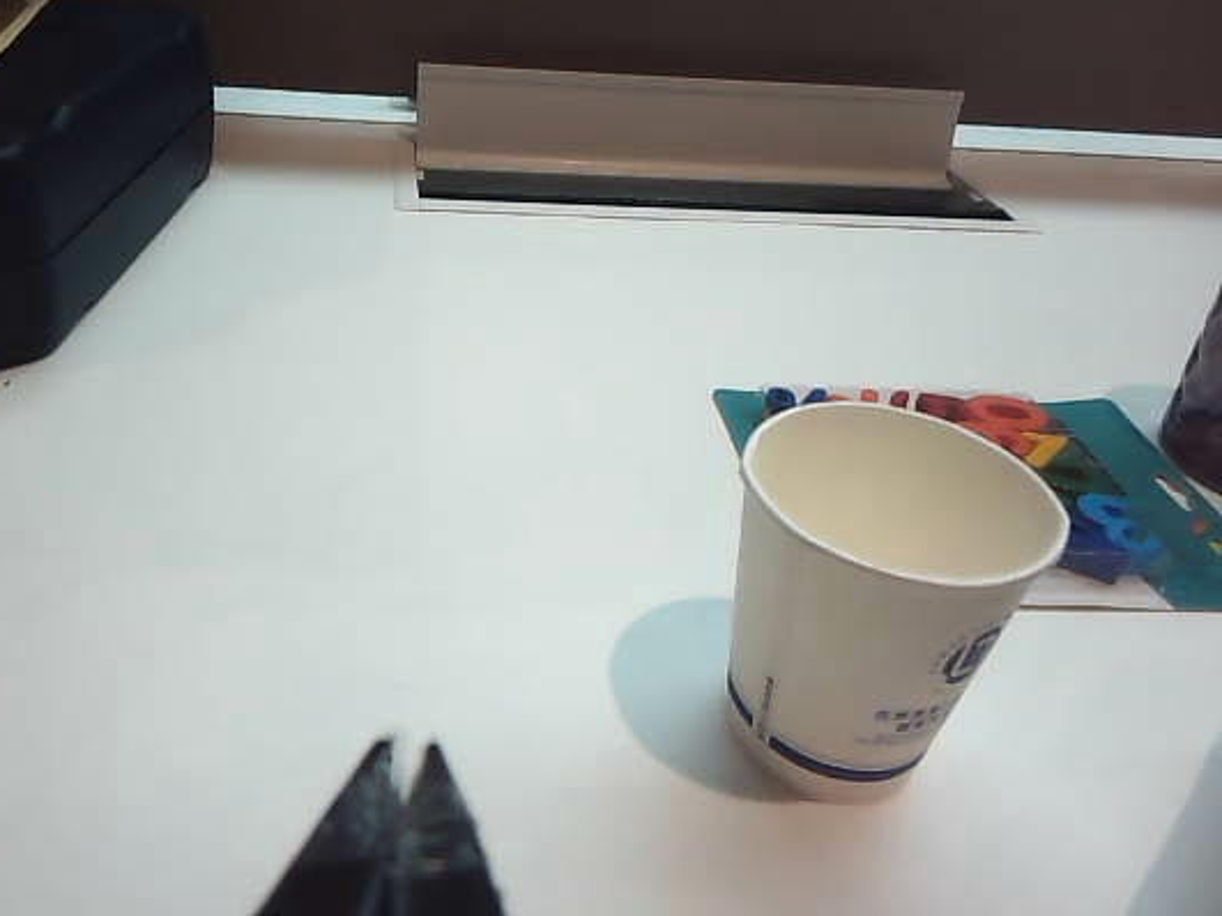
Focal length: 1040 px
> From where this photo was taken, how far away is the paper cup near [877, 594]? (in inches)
From where the picture was taken, the paper cup near [877, 594] is about 9.0 in away.
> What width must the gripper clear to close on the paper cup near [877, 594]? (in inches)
In reality, the paper cup near [877, 594] is 2.7 in wide.
